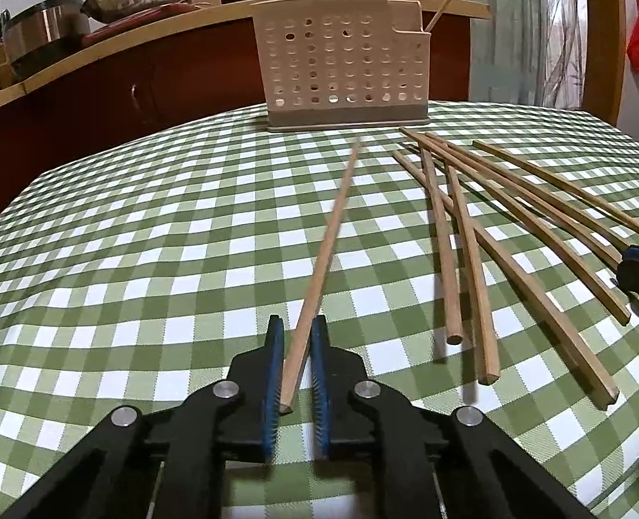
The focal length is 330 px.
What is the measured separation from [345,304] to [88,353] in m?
0.126

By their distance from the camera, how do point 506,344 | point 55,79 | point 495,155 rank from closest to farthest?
point 506,344 → point 495,155 → point 55,79

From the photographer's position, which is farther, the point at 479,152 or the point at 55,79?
the point at 55,79

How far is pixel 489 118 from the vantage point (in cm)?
35.8

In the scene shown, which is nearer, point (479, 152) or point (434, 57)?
point (479, 152)

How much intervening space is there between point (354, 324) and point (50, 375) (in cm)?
14.9

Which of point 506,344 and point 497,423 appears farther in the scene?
point 506,344

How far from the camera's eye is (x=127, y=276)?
164mm

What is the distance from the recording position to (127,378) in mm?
116

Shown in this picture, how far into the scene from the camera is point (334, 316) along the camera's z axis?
0.139 metres

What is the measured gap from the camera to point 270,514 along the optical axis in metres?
0.077

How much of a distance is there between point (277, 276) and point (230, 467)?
9.3 centimetres

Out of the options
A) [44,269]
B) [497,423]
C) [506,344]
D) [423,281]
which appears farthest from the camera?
[44,269]

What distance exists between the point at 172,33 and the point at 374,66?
1.564 feet

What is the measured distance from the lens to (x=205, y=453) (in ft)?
0.180

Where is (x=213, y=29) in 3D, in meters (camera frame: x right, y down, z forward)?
(-0.205, -0.461, 0.513)

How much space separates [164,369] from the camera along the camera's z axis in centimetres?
12.1

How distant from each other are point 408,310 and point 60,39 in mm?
1044

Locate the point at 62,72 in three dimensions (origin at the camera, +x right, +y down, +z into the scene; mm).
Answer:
(-578, -422, 477)

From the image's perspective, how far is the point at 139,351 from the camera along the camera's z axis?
0.127 m

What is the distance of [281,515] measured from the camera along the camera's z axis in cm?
7.7

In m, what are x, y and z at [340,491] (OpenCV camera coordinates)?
(0.008, 0.072, 0.083)

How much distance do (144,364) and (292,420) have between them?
0.225 feet
